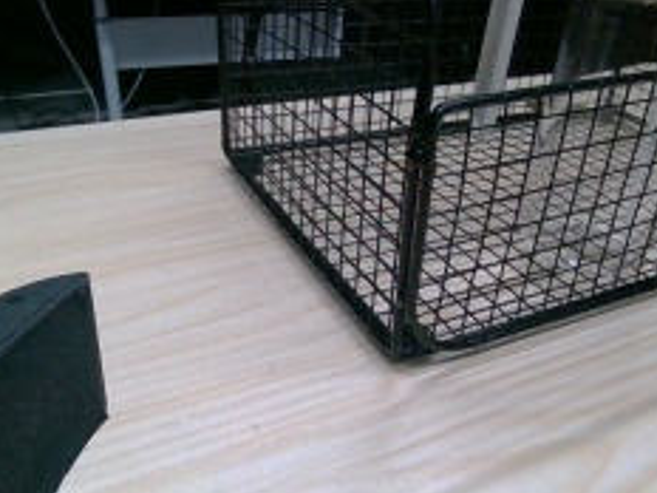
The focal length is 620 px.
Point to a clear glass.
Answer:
(632, 55)

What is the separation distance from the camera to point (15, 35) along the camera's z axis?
1.949 meters

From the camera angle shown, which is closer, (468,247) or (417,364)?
(417,364)

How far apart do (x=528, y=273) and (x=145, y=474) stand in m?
0.166

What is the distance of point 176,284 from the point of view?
26.4 cm

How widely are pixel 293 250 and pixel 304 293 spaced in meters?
0.036

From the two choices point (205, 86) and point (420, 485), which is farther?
point (205, 86)

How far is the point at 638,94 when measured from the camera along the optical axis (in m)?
0.214

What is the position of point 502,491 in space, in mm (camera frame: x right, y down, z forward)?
(52, 73, 178)

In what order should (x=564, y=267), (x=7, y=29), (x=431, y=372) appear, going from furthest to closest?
(x=7, y=29) > (x=564, y=267) > (x=431, y=372)

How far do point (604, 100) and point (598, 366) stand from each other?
0.098 metres

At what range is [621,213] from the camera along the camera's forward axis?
0.263 m

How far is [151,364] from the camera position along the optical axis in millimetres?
220

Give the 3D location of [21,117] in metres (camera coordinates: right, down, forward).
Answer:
(-1.013, -0.424, 2.060)

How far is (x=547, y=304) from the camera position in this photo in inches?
10.21

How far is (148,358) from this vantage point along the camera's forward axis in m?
0.223

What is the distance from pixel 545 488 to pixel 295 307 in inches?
4.64

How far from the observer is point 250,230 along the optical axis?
30.7 cm
